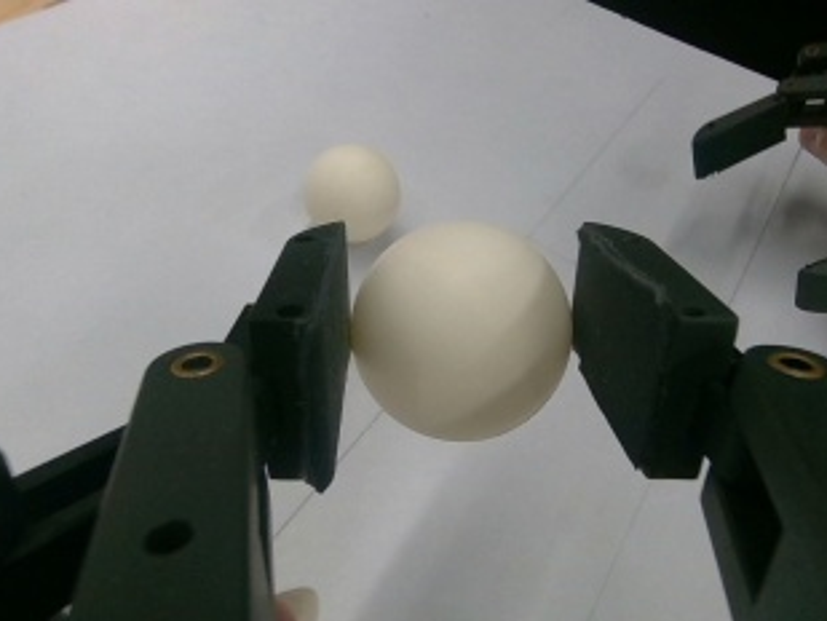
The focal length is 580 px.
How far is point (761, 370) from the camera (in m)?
0.07
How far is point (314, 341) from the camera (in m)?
0.08
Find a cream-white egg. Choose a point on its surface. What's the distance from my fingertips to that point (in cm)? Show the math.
Where the fingertips would meet: pixel (450, 295), depth ~ 10.8 cm
Cream-white egg: pixel (461, 330), depth ~ 9.5 cm
Ahead = object depth - fingertip depth = 9.5 - 10.8 = -1.3 cm
Right of the fingertips ~ 0.1 cm
Down from the fingertips ~ 0.6 cm
Distance = sqrt(ahead**2 + right**2 + down**2) = sqrt((-1.3)**2 + 0.1**2 + 0.6**2) = 1.4 cm
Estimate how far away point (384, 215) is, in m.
0.23
